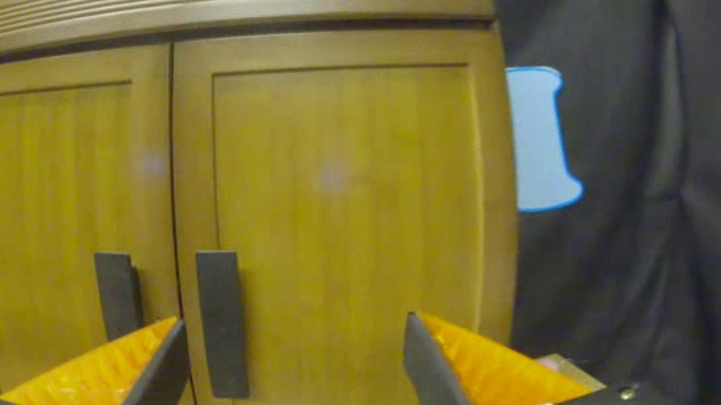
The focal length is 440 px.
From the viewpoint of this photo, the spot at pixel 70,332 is 295 millimeters away.
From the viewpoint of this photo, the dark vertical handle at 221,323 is 279 millimeters away.
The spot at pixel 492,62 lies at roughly 319 millimeters from the camera.
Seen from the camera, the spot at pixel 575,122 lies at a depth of 751 millimeters.
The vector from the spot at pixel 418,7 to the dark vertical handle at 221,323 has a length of 312 millimeters.
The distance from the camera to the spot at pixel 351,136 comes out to 314 millimeters.
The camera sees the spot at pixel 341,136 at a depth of 313 millimeters.
